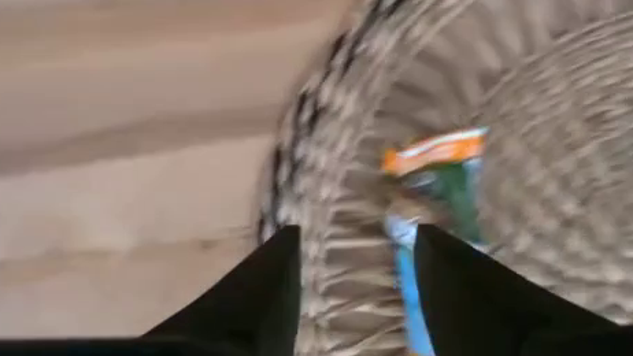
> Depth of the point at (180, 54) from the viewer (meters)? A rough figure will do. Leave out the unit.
0.18
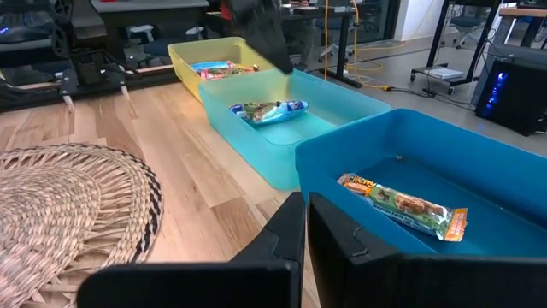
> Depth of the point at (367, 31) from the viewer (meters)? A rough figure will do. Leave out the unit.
4.72
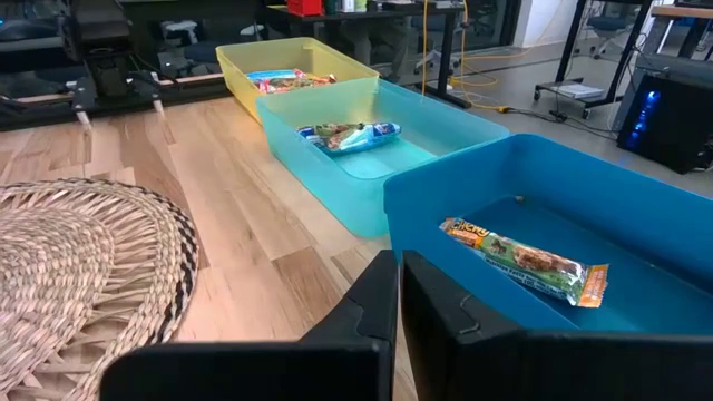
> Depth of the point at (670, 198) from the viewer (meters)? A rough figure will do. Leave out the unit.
0.27
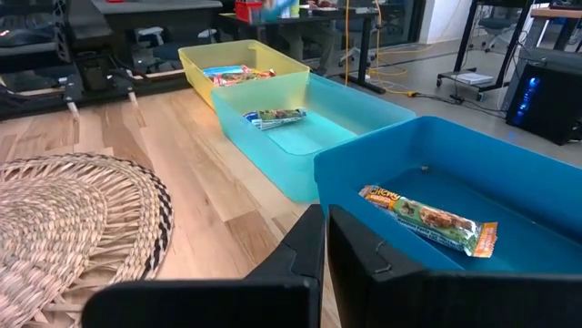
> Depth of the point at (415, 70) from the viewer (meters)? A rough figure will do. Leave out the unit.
3.66
